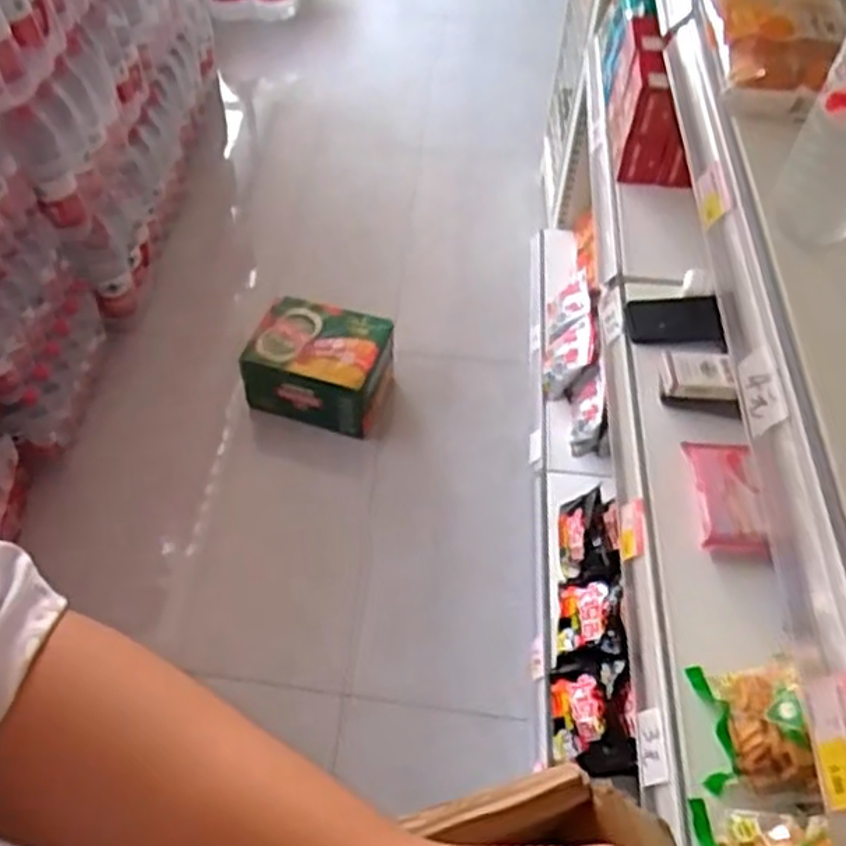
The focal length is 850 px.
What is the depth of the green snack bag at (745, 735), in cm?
79.9
